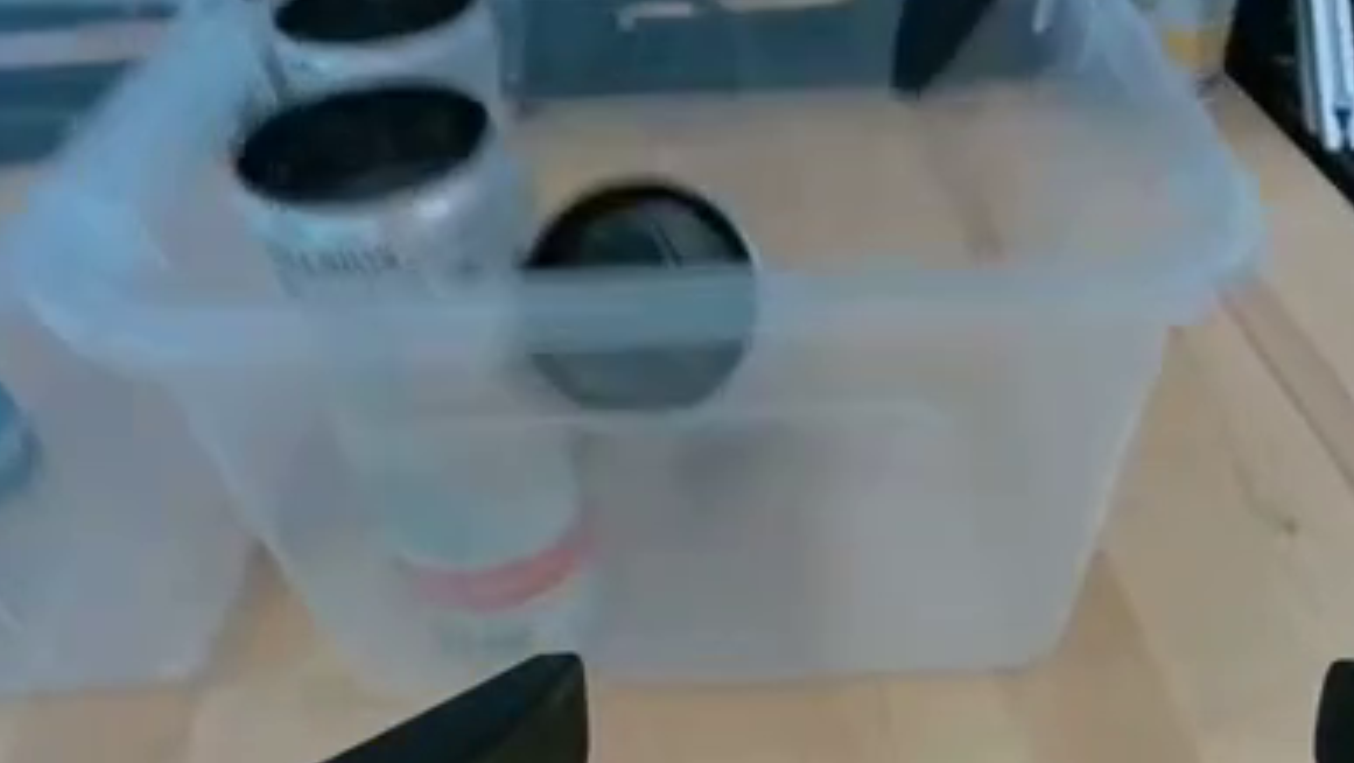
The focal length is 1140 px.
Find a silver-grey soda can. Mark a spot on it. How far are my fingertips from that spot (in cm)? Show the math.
Where the fingertips would meet: at (919, 717), depth ≈ 11.0 cm
Silver-grey soda can: at (365, 22), depth ≈ 29.6 cm
Ahead = object depth − fingertip depth = 29.6 − 11.0 = 18.6 cm
Right of the fingertips ≈ -12.8 cm
Down from the fingertips ≈ -15.0 cm
Straight-line distance = √(ahead² + right² + down²) = √(18.6² + (-12.8)² + (-15.0)²) = 27.1 cm
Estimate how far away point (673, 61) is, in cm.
38.6
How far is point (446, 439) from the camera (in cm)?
24.9
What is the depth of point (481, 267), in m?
0.25
